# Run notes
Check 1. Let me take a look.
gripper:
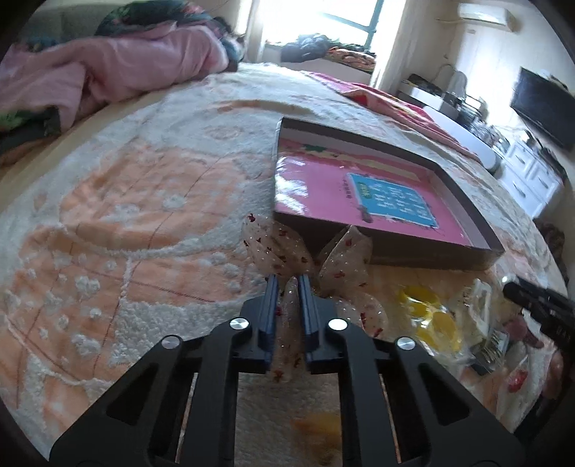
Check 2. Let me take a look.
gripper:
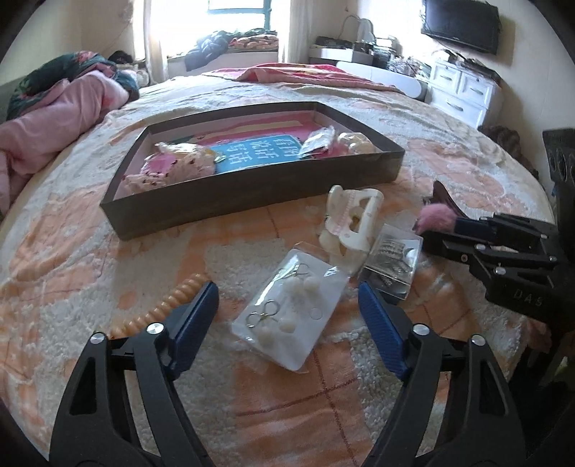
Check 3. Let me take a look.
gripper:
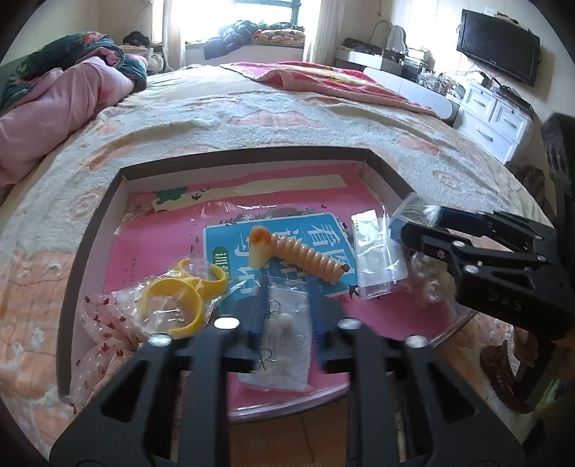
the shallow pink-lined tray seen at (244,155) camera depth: 22.8 cm
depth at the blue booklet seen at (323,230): 19.6 cm
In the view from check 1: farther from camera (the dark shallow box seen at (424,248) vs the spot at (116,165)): the spot at (116,165)
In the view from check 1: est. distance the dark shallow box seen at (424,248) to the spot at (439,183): 25.3 cm
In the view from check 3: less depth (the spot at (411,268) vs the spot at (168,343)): the spot at (168,343)
